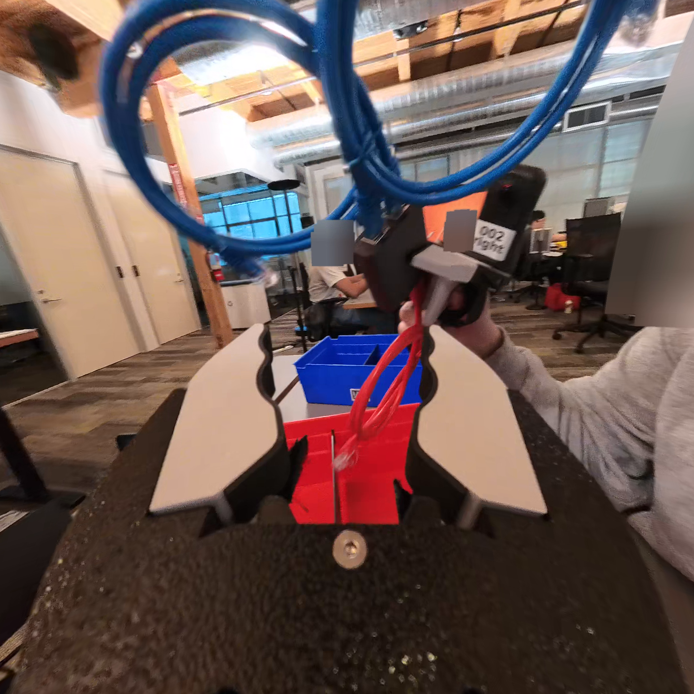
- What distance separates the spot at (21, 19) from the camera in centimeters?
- 272.0cm.
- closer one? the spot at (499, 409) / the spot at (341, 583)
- The spot at (341, 583).
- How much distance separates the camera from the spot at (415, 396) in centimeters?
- 58.4cm.
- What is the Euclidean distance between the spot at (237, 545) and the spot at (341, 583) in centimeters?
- 1.9cm.
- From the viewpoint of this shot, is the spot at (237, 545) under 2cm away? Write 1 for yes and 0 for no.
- 0
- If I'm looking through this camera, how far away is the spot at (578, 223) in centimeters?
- 258.8cm.
